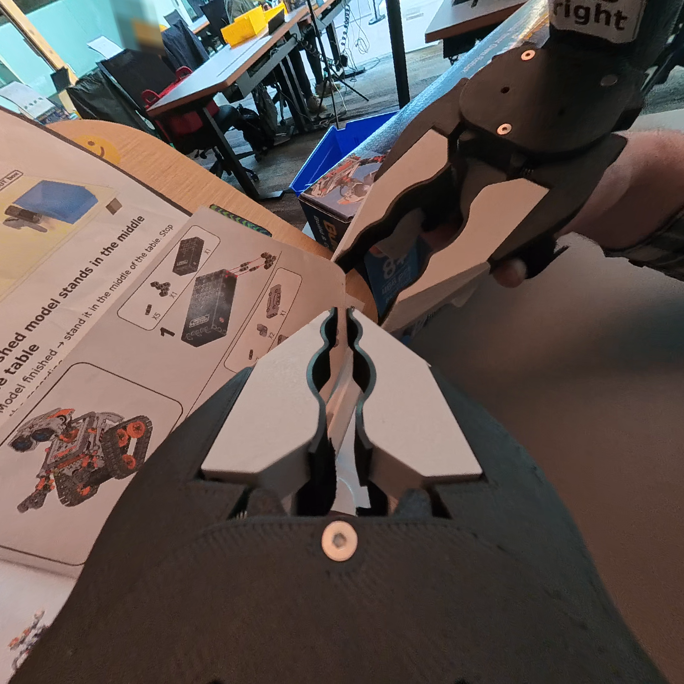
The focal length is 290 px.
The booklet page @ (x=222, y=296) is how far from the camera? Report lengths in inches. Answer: about 6.7 in
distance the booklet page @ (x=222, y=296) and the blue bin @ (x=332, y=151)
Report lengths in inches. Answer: about 22.4 in
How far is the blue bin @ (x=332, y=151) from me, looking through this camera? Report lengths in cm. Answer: about 60.0 cm
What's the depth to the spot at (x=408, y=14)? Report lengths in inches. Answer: about 118.2 in
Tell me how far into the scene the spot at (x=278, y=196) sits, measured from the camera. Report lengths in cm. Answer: about 226.3 cm
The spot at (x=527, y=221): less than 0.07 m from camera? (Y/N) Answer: N
